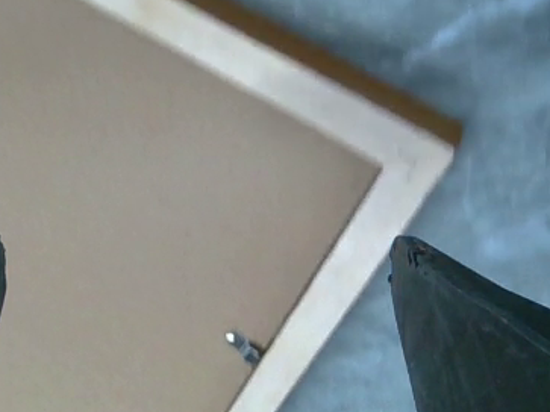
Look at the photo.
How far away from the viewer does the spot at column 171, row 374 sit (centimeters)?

29.1cm

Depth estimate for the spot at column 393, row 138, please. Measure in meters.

0.192m

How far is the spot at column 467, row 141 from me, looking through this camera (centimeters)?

20.4cm

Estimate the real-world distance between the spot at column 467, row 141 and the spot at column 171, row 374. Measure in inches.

6.5in

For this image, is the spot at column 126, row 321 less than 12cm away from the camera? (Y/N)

N

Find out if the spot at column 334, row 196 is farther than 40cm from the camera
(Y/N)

N

